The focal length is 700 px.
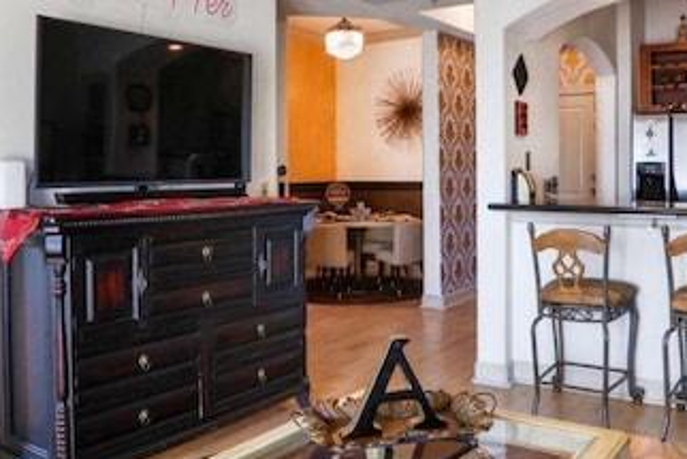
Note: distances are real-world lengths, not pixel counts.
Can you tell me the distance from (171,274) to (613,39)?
16.2 feet

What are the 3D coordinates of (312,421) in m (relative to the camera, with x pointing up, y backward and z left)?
(-0.57, -2.20, 0.09)

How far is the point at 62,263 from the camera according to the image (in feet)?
9.35

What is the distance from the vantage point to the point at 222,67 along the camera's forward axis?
3861 mm

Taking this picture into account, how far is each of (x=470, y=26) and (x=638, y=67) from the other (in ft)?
5.46

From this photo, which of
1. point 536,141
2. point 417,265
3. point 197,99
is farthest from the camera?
point 417,265

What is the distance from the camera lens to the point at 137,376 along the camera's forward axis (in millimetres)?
3146

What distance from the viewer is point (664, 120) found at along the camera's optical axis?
6.16 m

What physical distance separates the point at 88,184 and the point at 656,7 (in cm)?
552

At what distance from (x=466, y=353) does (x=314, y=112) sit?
13.7 ft

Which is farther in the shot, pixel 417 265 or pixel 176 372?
pixel 417 265

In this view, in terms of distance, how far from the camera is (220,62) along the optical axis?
12.6 feet

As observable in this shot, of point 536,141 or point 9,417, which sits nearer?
point 9,417

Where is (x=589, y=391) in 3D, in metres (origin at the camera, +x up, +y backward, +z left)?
(-0.93, -4.08, -1.43)

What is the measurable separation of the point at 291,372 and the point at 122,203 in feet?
4.10

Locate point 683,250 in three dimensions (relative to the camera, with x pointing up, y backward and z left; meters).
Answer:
(-0.10, -3.26, -1.63)

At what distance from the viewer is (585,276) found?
13.5 feet

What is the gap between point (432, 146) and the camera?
6.69 meters

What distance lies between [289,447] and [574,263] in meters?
1.97

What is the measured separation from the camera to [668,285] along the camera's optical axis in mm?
3640

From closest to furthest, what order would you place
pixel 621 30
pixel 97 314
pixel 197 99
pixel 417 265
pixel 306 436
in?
1. pixel 306 436
2. pixel 97 314
3. pixel 197 99
4. pixel 621 30
5. pixel 417 265

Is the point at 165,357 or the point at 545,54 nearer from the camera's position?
the point at 165,357

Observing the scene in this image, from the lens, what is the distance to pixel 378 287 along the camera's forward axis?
765 centimetres
